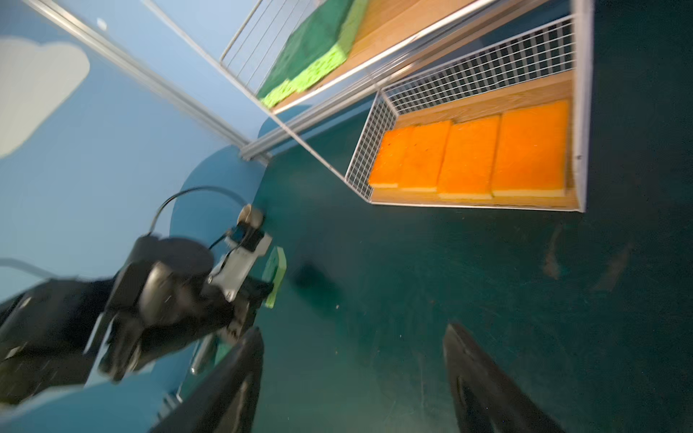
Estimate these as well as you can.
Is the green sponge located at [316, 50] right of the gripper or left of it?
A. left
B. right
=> A
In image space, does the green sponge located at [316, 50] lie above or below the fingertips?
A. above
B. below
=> A
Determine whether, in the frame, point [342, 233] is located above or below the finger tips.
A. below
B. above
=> B
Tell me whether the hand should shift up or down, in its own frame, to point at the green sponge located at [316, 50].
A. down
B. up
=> B
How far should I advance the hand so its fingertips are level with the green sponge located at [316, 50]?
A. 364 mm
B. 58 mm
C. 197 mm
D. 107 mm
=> C
